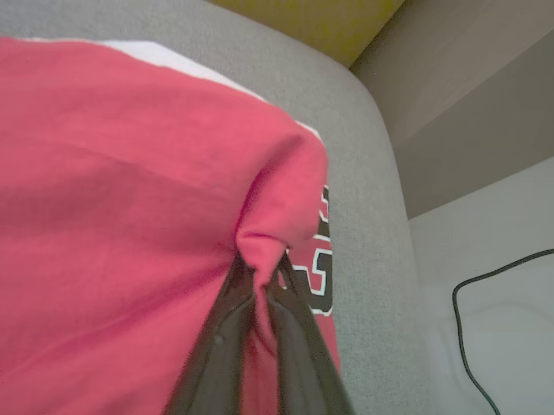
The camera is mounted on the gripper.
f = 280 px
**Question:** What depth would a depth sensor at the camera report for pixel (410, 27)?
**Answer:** 38.2 centimeters

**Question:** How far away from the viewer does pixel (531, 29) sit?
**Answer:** 26.8 centimeters

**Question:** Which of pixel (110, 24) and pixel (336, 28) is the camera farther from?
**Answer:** pixel (336, 28)

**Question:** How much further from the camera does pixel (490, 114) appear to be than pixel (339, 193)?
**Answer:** 7.7 centimeters

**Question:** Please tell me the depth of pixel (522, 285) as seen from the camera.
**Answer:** 47.1 centimeters

